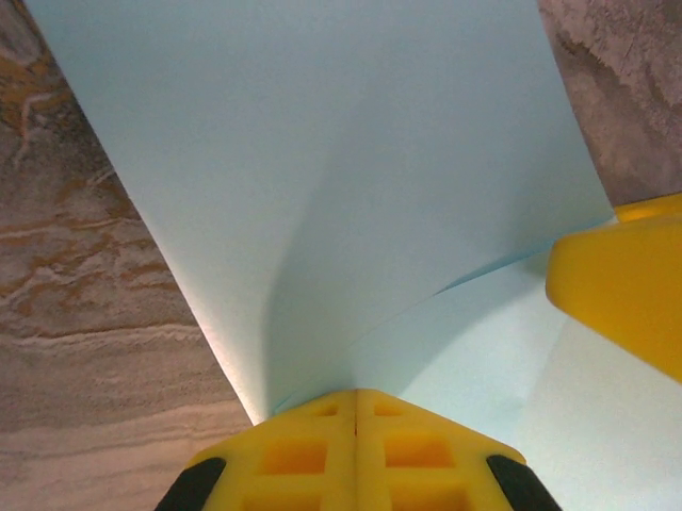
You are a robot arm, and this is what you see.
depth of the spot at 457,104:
9.0 centimeters
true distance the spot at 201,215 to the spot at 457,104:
5.9 centimeters
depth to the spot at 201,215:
6.9 centimeters
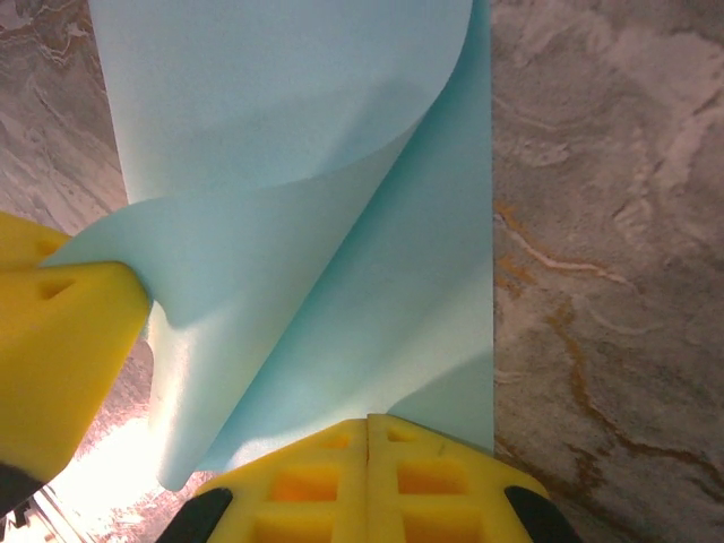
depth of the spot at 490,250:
6.9 centimeters
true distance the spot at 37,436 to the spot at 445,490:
7.1 centimeters
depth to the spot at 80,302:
8.0 centimeters
